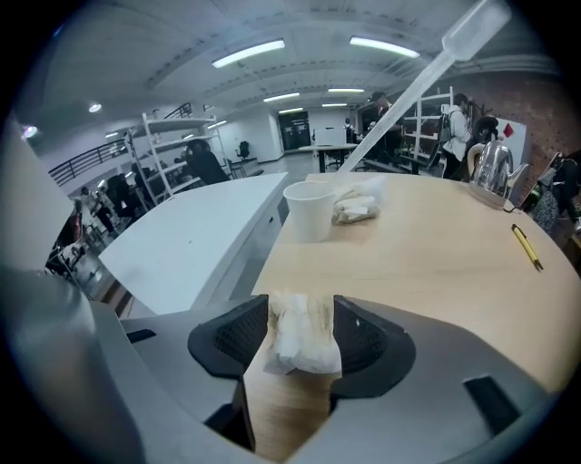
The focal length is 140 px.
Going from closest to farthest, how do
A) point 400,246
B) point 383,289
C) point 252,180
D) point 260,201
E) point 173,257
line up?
point 383,289, point 400,246, point 173,257, point 260,201, point 252,180

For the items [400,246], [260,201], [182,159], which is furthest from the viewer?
[182,159]

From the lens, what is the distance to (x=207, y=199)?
42.9 cm

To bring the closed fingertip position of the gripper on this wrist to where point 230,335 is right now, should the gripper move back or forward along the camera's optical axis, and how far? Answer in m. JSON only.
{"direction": "back", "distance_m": 0.050}

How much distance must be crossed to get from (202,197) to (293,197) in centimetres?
47.8

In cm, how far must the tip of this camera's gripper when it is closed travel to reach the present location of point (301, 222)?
9.5

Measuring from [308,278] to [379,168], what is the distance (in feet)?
2.406

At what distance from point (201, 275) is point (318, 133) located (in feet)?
7.982

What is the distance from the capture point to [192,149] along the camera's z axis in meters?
0.906

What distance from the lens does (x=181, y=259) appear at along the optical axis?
19.1cm

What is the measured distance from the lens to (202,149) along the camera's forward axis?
0.926 m

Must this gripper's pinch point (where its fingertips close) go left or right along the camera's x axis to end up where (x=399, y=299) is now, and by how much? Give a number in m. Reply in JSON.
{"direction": "right", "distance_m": 0.104}

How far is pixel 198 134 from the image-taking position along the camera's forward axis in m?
2.738

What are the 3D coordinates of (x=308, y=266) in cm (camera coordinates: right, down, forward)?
(1.4, 4.2, 15.7)

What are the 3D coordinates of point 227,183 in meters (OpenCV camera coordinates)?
(-0.323, -0.224, 0.585)

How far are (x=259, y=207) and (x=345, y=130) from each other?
1958mm

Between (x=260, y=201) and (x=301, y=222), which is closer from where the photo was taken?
(x=301, y=222)

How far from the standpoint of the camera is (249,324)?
2.87 inches

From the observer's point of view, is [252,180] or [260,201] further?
[252,180]

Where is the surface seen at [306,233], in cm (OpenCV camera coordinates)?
(1.3, 0.3, 18.4)

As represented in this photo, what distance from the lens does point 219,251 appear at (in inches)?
7.68

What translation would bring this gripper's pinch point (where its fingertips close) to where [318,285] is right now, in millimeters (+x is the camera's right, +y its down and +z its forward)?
(29, 2, 29)

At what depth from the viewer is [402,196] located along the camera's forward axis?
26.6 cm

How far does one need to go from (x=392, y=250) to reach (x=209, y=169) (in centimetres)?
135.9

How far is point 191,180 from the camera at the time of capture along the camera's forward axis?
2189 millimetres

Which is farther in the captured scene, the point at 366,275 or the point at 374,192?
the point at 374,192

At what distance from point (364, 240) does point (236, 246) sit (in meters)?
0.200
